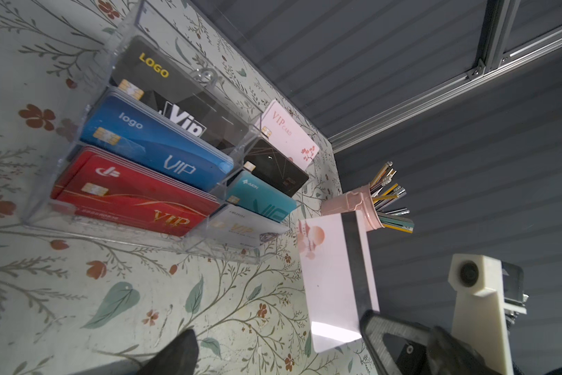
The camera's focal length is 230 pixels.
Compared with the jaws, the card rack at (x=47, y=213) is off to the left.
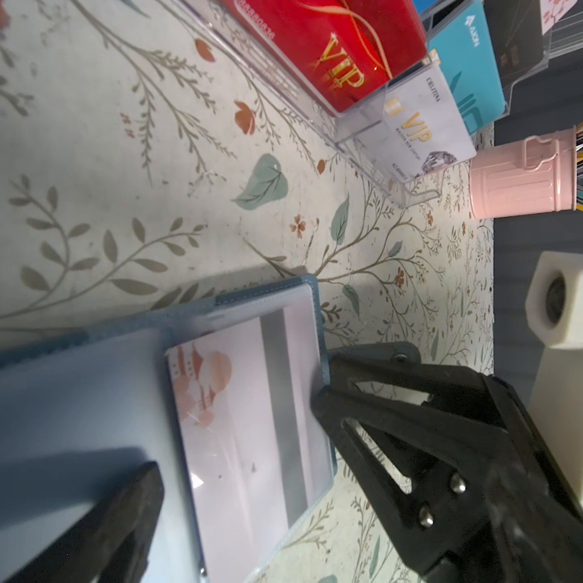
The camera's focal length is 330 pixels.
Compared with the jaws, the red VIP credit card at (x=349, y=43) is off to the right.
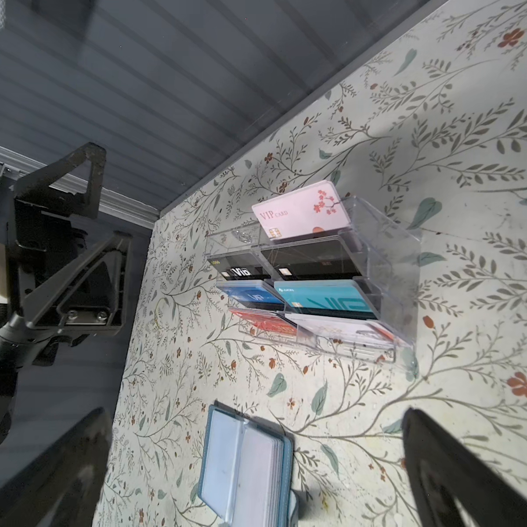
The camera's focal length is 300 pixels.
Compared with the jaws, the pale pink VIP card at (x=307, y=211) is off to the right.
